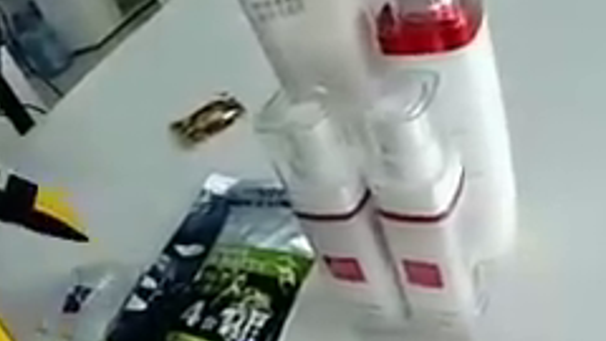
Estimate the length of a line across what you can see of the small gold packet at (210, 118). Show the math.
Real span ≈ 6.5 cm
Endpoints: (178, 138), (241, 101)
Apparent span = √((241 - 178)² + (138 - 101)²) = 73 px
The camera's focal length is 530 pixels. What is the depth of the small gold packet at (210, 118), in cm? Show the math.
Distance = focal length · real span / apparent span = 530 · 6.5 / 73 = 47.2 cm
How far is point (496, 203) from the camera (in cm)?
21.2
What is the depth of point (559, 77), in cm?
31.4
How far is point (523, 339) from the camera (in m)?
0.193
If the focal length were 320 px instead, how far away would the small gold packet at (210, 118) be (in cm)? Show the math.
Distance = focal length · real span / apparent span = 320 · 6.5 / 73 = 28.5 cm
